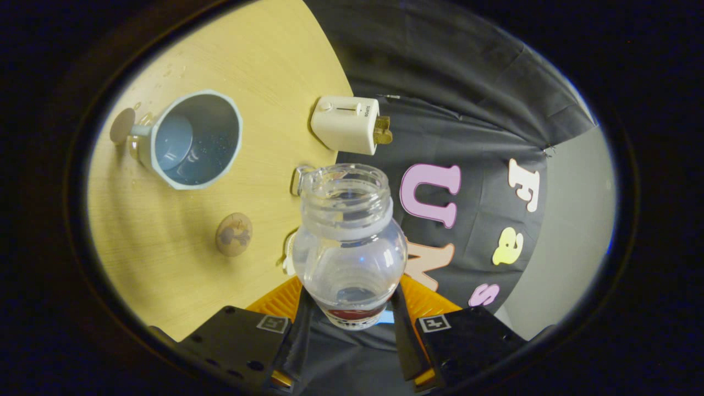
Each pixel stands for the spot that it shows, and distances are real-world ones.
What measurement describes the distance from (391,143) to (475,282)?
39.31 inches

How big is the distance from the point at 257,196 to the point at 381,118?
40.7 centimetres

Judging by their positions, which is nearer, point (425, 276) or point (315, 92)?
point (315, 92)

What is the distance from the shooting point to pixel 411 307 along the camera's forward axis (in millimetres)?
88

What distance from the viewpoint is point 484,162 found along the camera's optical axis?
813 millimetres

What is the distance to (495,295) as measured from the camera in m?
0.74

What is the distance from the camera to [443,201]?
2.708 ft

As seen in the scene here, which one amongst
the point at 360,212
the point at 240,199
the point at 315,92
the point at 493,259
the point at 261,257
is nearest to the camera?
the point at 360,212

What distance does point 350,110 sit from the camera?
1.259 ft

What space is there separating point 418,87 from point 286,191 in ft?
2.95

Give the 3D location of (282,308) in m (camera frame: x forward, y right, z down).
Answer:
(0.083, -0.044, 0.070)

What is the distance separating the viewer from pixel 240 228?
0.862ft

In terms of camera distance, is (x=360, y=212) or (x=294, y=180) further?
(x=294, y=180)

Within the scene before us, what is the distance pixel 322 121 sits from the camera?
398 millimetres

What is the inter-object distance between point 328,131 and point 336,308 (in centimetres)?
44.0

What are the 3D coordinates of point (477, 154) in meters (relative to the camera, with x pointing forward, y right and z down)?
(0.820, 0.681, -0.327)

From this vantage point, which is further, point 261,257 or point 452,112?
point 452,112

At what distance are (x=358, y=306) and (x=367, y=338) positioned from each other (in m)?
1.07

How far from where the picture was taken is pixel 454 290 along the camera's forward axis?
0.78 metres

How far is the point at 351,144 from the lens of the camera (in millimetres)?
500

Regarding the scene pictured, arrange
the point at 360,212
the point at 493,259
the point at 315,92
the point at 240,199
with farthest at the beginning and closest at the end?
the point at 493,259 → the point at 315,92 → the point at 240,199 → the point at 360,212

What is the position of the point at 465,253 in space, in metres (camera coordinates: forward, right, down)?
(0.789, 0.568, 0.292)

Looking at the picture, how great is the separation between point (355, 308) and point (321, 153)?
547 millimetres
